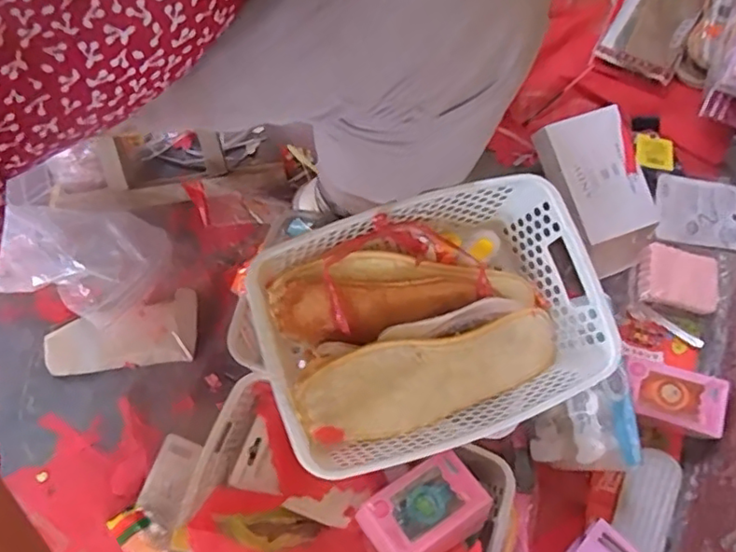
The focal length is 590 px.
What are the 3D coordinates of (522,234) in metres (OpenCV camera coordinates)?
(0.151, -0.041, 0.594)

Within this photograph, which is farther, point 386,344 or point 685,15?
point 685,15

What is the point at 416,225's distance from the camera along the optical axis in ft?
1.826

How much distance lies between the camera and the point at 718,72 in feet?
2.543

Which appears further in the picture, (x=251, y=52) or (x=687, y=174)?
(x=687, y=174)

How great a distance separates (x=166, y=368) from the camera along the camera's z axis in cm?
68.9

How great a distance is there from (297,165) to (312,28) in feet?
1.521

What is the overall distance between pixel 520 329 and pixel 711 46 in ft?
1.689

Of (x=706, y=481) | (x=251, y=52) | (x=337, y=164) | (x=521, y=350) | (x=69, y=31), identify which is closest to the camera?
(x=69, y=31)

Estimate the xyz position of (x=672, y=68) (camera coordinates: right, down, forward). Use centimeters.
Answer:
(39.7, -27.2, 80.6)

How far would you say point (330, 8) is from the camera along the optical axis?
309 millimetres

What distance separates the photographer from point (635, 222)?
70.8cm

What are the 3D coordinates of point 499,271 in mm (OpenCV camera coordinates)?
(128, -4, 591)

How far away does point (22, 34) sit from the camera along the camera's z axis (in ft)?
0.718

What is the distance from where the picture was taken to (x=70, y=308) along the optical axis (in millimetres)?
679

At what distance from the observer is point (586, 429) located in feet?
2.014

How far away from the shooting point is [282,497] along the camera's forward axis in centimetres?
57.6

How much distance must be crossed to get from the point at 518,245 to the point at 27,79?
1.569ft

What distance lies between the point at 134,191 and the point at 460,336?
0.441 meters

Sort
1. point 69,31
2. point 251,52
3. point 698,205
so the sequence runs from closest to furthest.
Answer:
point 69,31, point 251,52, point 698,205

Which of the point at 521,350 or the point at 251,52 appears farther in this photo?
the point at 521,350

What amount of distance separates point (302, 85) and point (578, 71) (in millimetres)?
621

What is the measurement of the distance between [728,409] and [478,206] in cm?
36.3
